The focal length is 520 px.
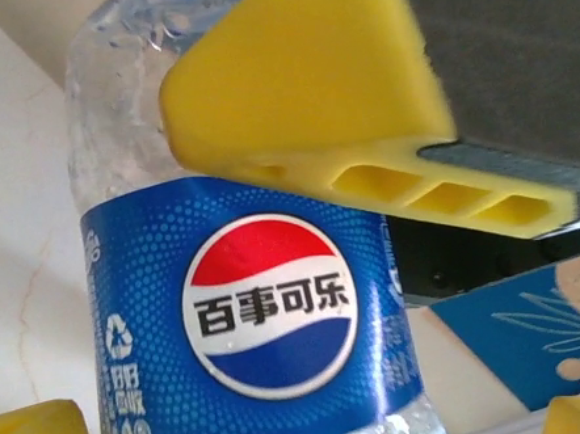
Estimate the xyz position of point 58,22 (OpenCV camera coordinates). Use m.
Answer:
(-0.307, -0.257, 0.696)

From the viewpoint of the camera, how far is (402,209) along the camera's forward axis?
7.9 cm

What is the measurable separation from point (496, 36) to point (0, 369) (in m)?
0.442

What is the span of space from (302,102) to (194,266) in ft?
0.091

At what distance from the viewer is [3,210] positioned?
493 mm

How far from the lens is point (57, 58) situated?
0.715 m

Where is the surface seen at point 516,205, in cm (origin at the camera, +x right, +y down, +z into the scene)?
(3.5, -0.2, 8.0)

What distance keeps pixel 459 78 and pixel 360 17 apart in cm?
1.5

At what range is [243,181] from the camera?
0.247 feet

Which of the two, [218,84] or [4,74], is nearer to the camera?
[218,84]

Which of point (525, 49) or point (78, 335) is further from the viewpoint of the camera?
point (78, 335)

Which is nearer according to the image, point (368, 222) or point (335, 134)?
point (335, 134)

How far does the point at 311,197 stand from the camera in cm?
7.6

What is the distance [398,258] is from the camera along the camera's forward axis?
14.2cm

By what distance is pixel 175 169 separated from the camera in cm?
7.8

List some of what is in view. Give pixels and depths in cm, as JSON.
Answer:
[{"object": "blue label", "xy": [267, 315], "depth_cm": 7.4}]

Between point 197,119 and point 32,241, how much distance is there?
480 mm

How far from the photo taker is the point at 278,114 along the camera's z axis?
2.68 inches
